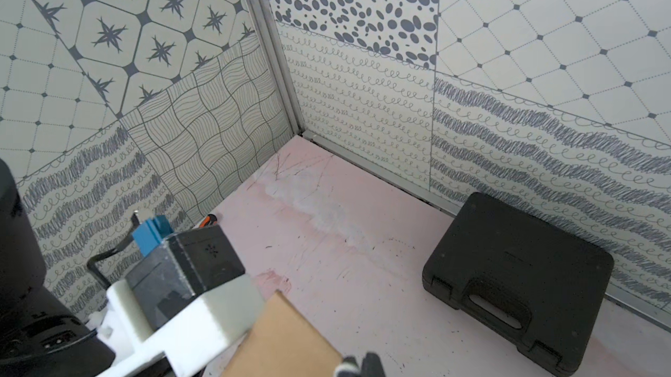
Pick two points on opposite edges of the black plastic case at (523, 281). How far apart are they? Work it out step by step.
True span ≈ 19.0 cm
Opposite edges: (492, 330), (558, 228)
Span in pixels = √((558 − 492)² + (330 − 228)²) = 121 px
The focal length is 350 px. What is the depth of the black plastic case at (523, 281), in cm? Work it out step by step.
Depth = focal length × true span / span in pixels = 350 × 19.0 / 121 = 55.0 cm
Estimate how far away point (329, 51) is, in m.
0.688
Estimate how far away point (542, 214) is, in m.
0.587
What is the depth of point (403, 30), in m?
0.545
